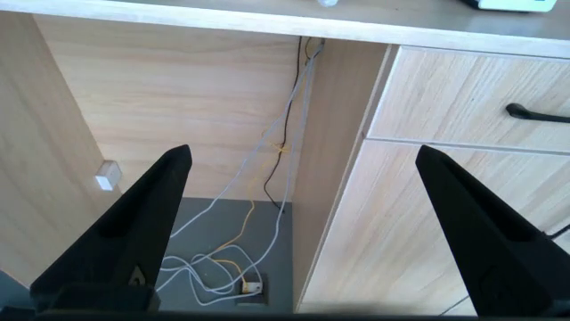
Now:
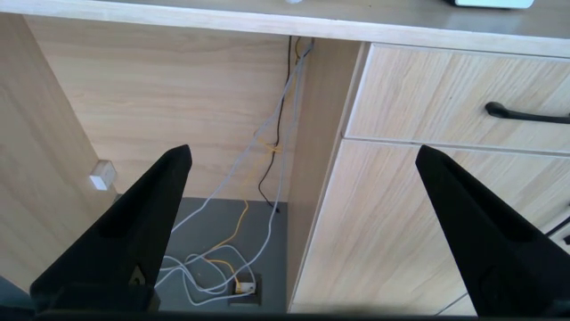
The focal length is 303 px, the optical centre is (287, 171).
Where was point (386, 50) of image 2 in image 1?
[414, 52]
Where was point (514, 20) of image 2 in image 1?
[536, 24]
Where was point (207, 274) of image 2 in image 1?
[214, 274]
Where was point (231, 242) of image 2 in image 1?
[237, 242]
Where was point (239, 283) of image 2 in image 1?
[245, 283]
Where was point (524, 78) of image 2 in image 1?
[546, 79]
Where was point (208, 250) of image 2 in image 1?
[214, 250]
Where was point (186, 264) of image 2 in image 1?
[192, 264]
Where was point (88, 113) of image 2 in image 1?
[96, 114]
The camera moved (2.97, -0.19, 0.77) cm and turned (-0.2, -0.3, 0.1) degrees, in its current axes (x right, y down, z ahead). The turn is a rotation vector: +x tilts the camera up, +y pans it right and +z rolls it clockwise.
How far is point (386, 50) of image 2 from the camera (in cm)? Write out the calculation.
Match in image 1: (414, 52)
Lens distortion: small
With the camera's turn undone = (414, 52) rotated by (0.2, 0.3, -0.1) degrees = (416, 50)
Parallax in x = 416 − 386 = 30 px
Pixels from centre = 416 − 287 = 129 px
Depth = (focal length × move right − pixels from centre × move ahead) / parallax = (303 × 2.97 − 129 × 0.77) / 30 = (899.91 − 99.33) / 30 = 800.58 / 30 = 26.7 cm
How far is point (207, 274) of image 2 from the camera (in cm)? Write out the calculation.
Match in image 1: (214, 274)
Lens distortion: small
With the camera's turn undone = (214, 274) rotated by (0.2, 0.3, -0.1) degrees = (216, 273)
Parallax in x = 216 − 207 = 9 px, too small to triangulate
Depth ≈ 120.6 cm
